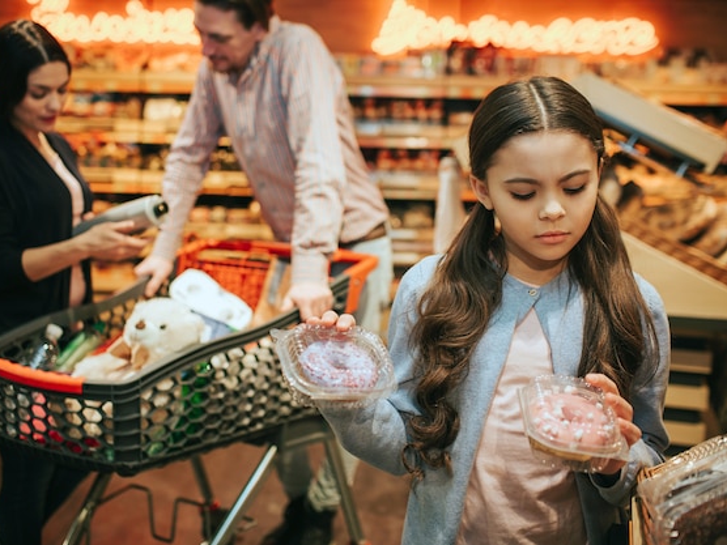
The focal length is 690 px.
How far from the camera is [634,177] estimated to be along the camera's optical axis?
12.3 ft

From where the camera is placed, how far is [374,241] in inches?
90.3

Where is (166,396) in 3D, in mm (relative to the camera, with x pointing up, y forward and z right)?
(-270, 1485, -427)

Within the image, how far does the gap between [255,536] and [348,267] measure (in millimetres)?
1083

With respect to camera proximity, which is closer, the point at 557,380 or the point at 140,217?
the point at 557,380

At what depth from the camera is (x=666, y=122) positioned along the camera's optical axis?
8.10 feet

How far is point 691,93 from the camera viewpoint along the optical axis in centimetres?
434

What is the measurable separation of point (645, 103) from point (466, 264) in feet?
5.20

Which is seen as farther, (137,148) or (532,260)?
(137,148)

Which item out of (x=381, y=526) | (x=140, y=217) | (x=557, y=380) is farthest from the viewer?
(x=381, y=526)

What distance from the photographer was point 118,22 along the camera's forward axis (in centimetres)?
523

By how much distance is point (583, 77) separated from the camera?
8.20 feet

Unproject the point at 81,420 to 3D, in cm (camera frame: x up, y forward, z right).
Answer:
(-31, 141, -58)

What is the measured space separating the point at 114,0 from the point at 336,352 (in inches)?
202

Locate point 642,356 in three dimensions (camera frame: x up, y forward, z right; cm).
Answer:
(-14, 116, 47)

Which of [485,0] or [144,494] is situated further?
[485,0]

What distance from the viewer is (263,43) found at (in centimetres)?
202

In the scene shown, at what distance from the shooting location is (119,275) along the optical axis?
17.4ft

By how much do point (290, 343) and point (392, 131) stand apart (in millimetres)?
3752

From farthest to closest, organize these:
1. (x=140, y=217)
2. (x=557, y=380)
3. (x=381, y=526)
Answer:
(x=381, y=526) > (x=140, y=217) > (x=557, y=380)

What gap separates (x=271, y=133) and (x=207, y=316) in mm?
607

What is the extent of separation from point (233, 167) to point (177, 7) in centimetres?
143

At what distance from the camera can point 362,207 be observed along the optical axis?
7.37ft
